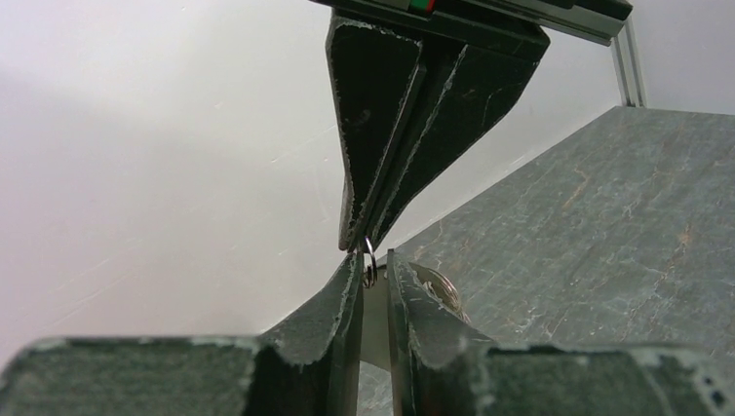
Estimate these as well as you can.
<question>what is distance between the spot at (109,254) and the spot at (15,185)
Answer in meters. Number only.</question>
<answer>0.140</answer>
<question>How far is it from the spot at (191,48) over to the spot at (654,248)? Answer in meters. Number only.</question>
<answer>0.634</answer>
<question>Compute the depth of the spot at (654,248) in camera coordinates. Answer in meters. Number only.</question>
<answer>0.474</answer>
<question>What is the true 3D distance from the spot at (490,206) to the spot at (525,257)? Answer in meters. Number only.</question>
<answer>0.164</answer>
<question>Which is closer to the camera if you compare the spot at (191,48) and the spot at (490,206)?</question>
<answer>spot at (191,48)</answer>
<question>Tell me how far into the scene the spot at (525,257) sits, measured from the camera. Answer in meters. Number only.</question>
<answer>0.563</answer>
